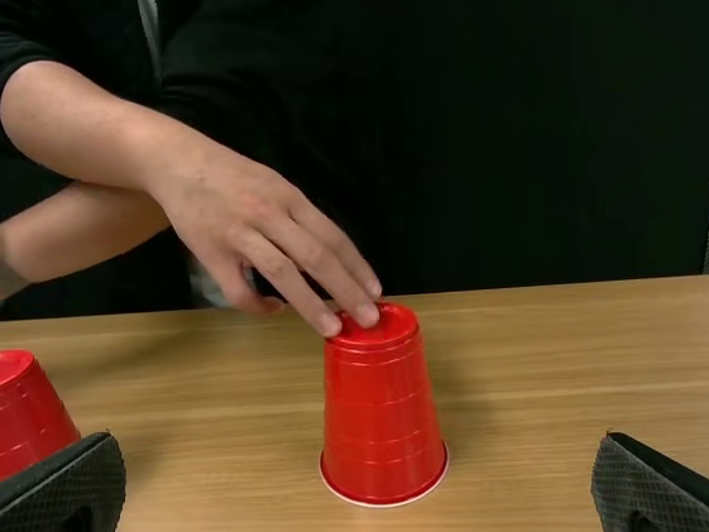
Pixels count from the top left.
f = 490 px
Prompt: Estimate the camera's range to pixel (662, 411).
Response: 0.381 m

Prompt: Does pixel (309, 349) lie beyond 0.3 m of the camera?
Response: yes

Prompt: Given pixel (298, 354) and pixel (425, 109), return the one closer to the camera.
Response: pixel (298, 354)

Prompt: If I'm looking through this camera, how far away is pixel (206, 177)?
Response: 0.324 m

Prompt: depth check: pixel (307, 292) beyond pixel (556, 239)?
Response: no

